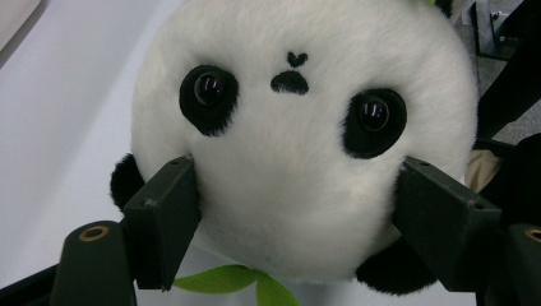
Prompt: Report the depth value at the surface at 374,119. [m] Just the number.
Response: 0.076

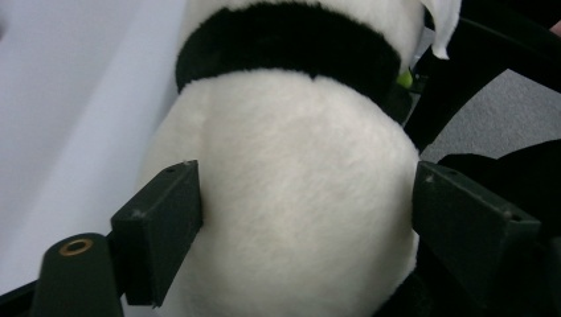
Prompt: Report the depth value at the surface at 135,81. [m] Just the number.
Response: 0.238

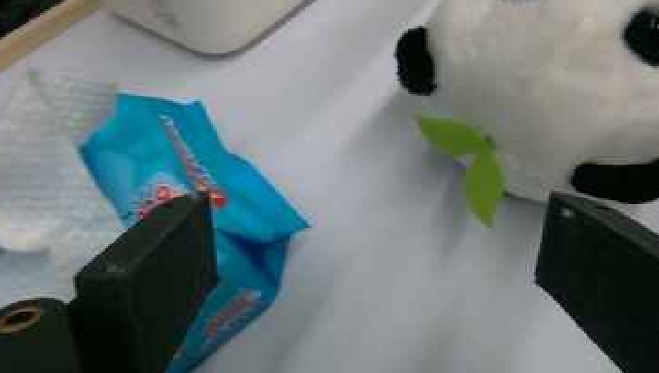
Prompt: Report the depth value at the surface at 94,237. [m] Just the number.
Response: 0.137

